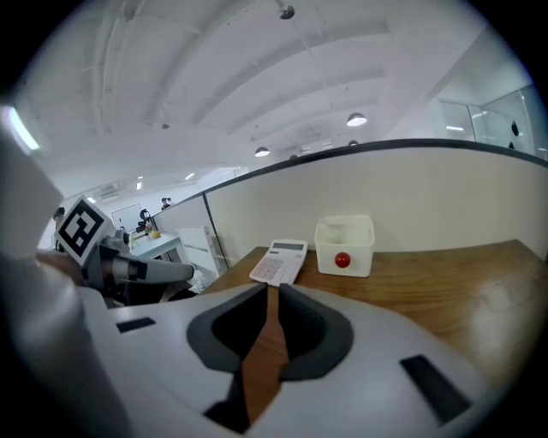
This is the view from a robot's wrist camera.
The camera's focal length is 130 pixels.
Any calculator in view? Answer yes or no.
yes

